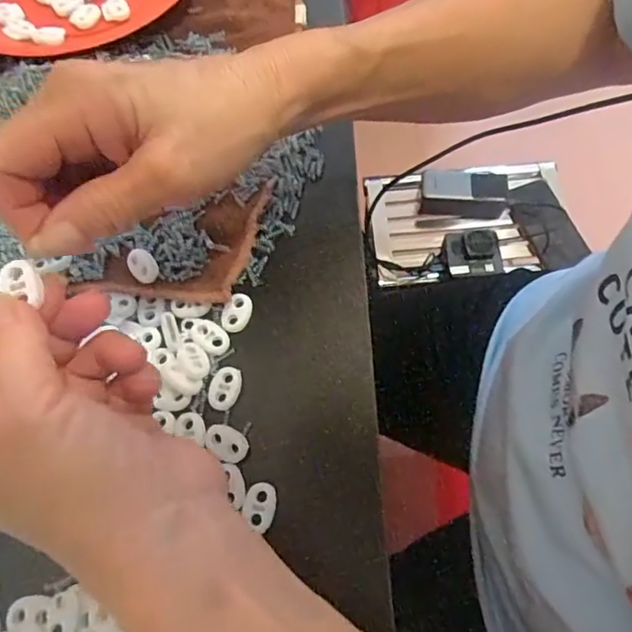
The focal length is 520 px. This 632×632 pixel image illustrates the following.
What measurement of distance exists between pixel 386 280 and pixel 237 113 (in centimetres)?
57.6

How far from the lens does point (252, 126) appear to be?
216 mm

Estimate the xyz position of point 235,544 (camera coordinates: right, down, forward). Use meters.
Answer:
(-0.027, 0.076, 0.184)

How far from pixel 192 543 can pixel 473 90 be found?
0.254m

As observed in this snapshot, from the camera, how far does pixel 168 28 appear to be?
14.48 inches

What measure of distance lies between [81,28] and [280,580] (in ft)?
1.311

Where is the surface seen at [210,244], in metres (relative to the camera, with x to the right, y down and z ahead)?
(-0.061, -0.043, 0.306)

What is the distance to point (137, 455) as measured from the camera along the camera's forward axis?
18.4cm

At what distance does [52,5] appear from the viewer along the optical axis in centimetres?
39.4

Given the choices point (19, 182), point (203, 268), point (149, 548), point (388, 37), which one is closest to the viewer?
point (149, 548)

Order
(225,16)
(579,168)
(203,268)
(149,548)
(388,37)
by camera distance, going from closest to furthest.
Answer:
1. (149,548)
2. (388,37)
3. (203,268)
4. (225,16)
5. (579,168)

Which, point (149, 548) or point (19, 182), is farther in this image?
point (19, 182)

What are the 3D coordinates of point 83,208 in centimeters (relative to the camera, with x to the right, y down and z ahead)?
(-9.2, -4.3, 20.7)

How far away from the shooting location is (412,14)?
248 mm

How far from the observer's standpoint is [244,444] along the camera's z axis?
0.872ft

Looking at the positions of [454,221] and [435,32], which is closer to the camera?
[435,32]

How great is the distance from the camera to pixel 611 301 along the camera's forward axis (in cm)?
25.4

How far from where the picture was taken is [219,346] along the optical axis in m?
0.286

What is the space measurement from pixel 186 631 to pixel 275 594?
0.030 m

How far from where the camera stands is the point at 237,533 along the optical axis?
0.617 ft

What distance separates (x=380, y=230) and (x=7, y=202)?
0.652 meters

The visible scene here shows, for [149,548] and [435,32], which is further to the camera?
[435,32]

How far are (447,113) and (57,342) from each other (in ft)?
0.765
